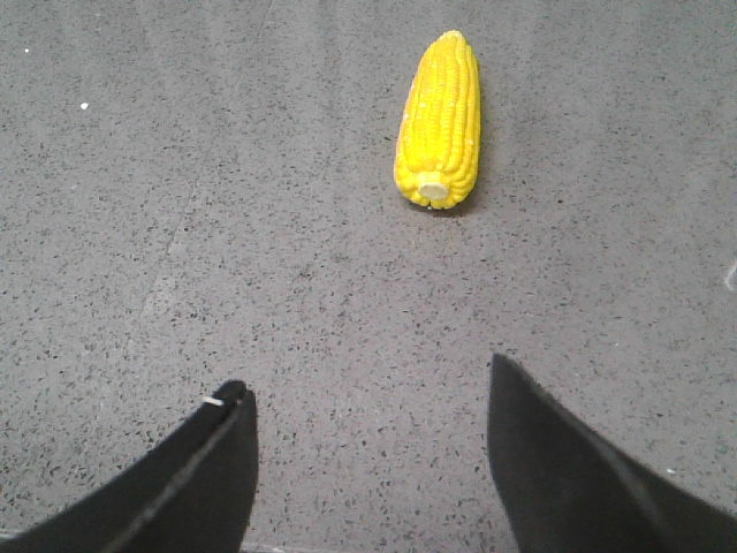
Where along the depth axis is the spot at pixel (653, 524), counting from the camera? [centimeters] Digits only.
6.4
What is the distance between the camera and the spot at pixel (354, 136)? [centimeters] Digits only.
40.4
From where this photo was taken, how far away is the spot at pixel (214, 145)? [centimeters] Digits only.
39.7
Tell me which of the spot at pixel (243, 355) and the spot at pixel (264, 220) sits nearer to the lens.
spot at pixel (243, 355)
Along the viewing direction, how far away is the spot at pixel (735, 143)? [centimeters] Digits only.
39.4
